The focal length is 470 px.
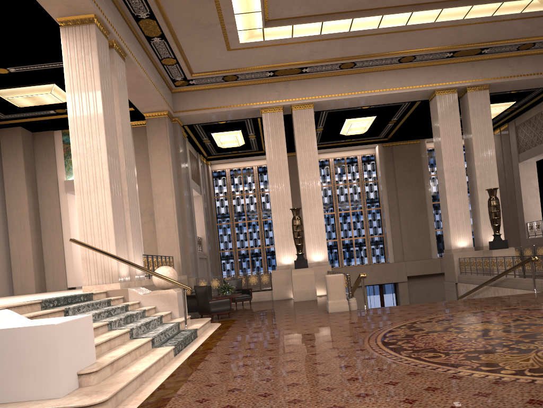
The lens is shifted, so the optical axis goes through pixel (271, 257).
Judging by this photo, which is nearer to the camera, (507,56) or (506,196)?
(507,56)

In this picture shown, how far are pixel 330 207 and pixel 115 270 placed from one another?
15161 millimetres

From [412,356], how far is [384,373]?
780 mm

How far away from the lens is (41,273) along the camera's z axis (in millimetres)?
15428

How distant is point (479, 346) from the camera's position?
5.34 metres

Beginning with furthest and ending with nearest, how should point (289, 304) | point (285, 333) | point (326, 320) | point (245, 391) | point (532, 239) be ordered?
point (532, 239) → point (289, 304) → point (326, 320) → point (285, 333) → point (245, 391)

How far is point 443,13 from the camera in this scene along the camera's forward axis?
12349 mm

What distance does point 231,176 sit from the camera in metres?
22.9

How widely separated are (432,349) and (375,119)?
49.1 ft

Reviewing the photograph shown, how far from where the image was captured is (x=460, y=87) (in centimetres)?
1536

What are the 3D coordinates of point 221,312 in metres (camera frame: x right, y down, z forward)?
(-1.16, 1.26, 10.82)

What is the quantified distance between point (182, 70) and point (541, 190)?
18.1 metres

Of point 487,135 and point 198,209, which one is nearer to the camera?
point 487,135

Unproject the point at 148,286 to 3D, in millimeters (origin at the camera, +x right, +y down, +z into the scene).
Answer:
(-2848, 669, 10839)

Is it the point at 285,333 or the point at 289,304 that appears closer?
the point at 285,333

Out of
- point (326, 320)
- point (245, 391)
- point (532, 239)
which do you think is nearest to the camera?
point (245, 391)

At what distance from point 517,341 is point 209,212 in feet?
57.7

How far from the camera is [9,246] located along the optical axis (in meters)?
15.0

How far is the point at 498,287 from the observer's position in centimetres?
1218

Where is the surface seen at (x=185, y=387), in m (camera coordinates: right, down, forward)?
(-0.87, 1.31, 4.76)

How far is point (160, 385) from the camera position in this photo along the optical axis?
4.91 m

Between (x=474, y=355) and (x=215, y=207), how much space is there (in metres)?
19.0

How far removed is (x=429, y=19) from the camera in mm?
12622
